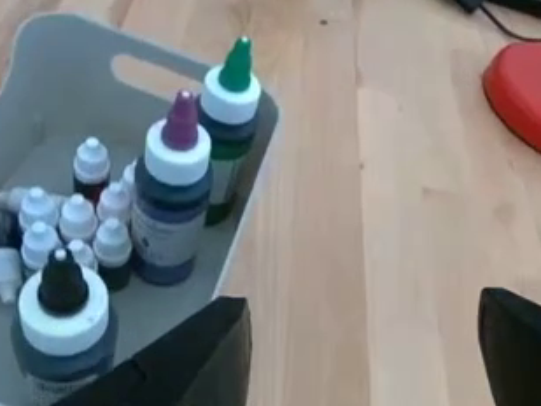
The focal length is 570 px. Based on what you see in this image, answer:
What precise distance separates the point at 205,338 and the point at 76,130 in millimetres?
298

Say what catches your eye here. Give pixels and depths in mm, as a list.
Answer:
- green-tipped bottle (233, 109): 268 mm

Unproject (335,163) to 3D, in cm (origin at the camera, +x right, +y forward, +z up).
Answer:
(4.6, 39.5, 2.7)

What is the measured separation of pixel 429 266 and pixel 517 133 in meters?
0.18

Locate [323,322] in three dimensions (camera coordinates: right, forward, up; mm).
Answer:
(30, 313, -67)

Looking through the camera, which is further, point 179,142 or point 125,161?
point 125,161

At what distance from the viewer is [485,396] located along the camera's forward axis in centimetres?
30.7

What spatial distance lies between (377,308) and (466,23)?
371 millimetres

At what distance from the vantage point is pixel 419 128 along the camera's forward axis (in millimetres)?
444

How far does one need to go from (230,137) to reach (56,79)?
115mm

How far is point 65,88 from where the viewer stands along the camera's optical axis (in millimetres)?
329

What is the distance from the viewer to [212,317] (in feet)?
0.29

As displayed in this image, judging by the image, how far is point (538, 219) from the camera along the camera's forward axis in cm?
41.1

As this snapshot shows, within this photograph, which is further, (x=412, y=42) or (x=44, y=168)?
(x=412, y=42)

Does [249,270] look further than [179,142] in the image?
Yes

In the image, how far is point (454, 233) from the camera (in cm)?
38.0

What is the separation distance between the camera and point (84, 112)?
343mm

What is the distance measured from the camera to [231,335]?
8.5 centimetres
